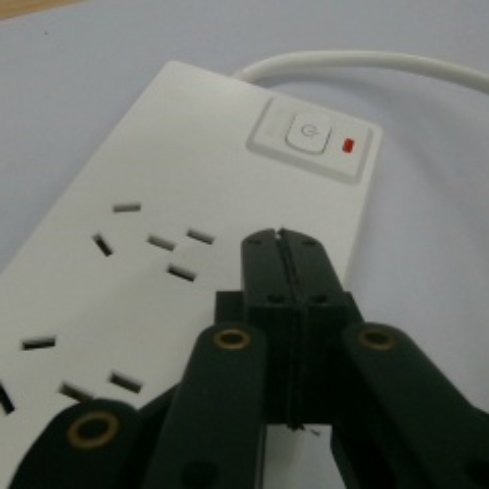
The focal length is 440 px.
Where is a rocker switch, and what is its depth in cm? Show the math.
Pixel: (306, 135)
Edge pixels: (293, 124), (326, 138)
Size in the image = √((326 - 293)² + (138 - 124)²) = 36 px
True size ≈ 1.2 cm
Distance = focal length · true size / size in the image = 440 · 1.2 / 36 = 14.7 cm
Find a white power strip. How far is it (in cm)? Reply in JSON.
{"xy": [137, 253], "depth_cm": 12.0}
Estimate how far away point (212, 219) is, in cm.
12.8
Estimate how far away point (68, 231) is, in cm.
12.2
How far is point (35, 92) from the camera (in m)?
0.186
